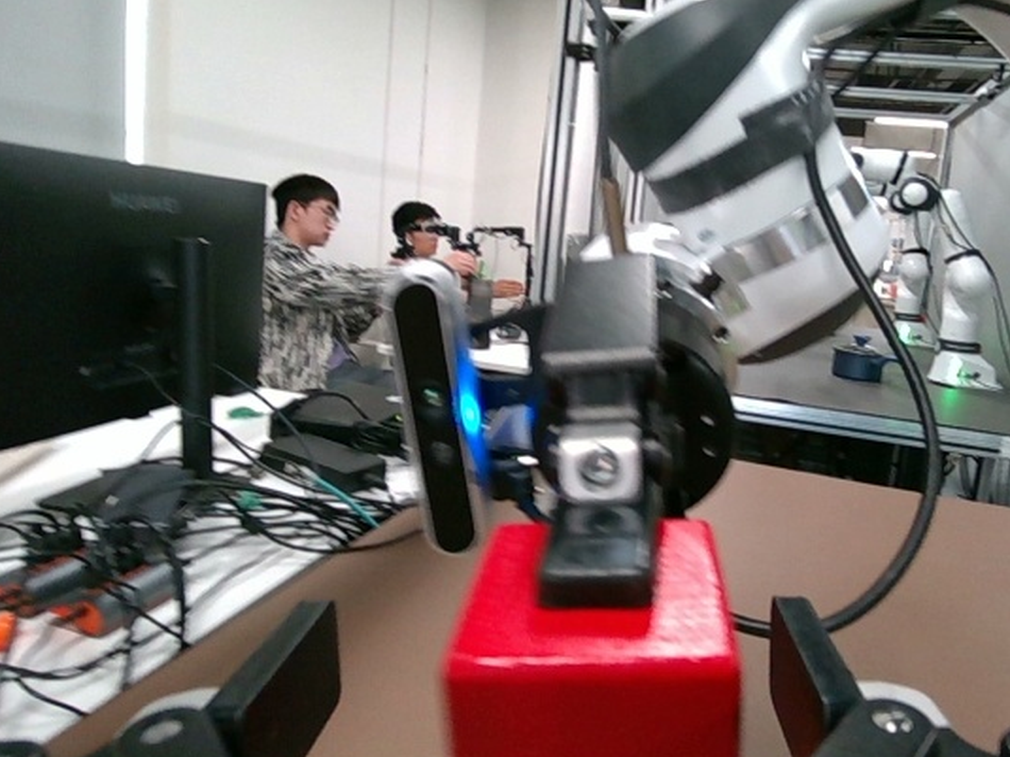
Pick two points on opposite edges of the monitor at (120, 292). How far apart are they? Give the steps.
Actual size ≈ 30.9 cm
Endpoints: (106, 421), (134, 167)
Size in the image = sqrt((134 - 106)^2 + (421 - 167)^2) = 256 px
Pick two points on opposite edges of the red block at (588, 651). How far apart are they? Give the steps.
Actual size ≈ 6.4 cm
Endpoints: (450, 651), (737, 651)
Size in the image = 737 - 450 = 287 px
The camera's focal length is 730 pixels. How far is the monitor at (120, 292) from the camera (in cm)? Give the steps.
Distance = focal length * actual size / size in the image = 730 * 30.9 / 256 = 88.1 cm
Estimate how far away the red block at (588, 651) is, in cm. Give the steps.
Distance = focal length * actual size / size in the image = 730 * 6.4 / 287 = 16.3 cm
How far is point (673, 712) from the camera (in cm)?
15.6
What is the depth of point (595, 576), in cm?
17.3
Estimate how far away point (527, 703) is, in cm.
15.9
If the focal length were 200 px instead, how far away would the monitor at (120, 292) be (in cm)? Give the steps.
Distance = focal length * actual size / size in the image = 200 * 30.9 / 256 = 24.1 cm
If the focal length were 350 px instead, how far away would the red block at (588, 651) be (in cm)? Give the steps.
Distance = focal length * actual size / size in the image = 350 * 6.4 / 287 = 7.8 cm
